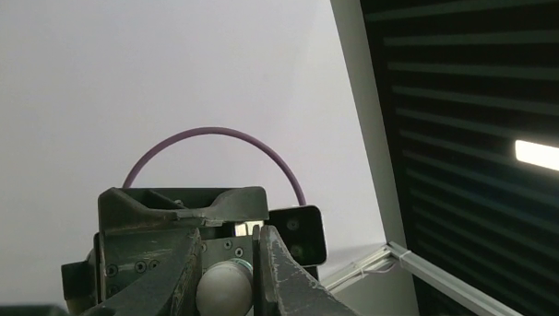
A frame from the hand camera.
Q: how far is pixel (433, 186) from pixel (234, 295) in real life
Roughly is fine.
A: 9 feet
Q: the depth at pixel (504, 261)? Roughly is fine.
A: 8 feet
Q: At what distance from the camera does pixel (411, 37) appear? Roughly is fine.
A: 8 feet
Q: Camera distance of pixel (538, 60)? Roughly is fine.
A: 6 feet
